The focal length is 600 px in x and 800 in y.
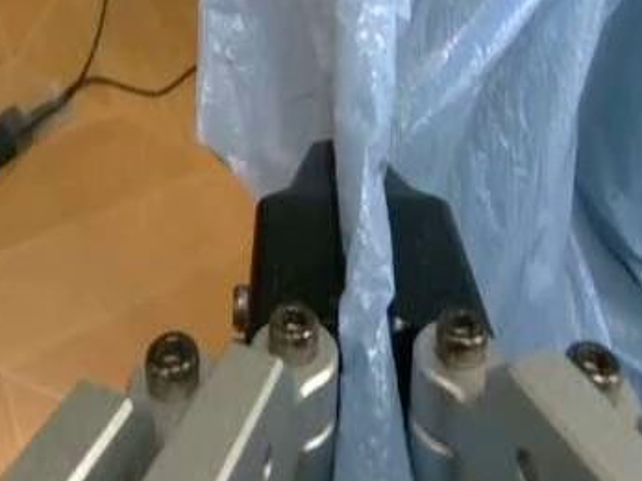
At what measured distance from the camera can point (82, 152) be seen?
0.99 meters

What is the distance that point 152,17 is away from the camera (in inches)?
45.57

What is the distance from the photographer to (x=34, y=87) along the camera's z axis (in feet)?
3.32

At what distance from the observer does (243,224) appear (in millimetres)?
1028

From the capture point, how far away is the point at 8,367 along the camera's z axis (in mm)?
827

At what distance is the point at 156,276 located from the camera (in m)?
0.95

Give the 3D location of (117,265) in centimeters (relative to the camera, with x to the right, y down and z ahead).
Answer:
(-32.1, 2.9, 93.6)

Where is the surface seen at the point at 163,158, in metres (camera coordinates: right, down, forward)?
(-0.277, -0.110, 1.037)

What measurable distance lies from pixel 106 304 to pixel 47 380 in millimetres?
117

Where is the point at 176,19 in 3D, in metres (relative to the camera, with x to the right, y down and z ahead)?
(-0.291, -0.335, 1.173)

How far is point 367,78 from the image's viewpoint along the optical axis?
9.4 centimetres

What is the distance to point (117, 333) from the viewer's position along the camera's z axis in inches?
35.15

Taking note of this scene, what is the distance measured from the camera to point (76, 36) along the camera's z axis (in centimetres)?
108.2
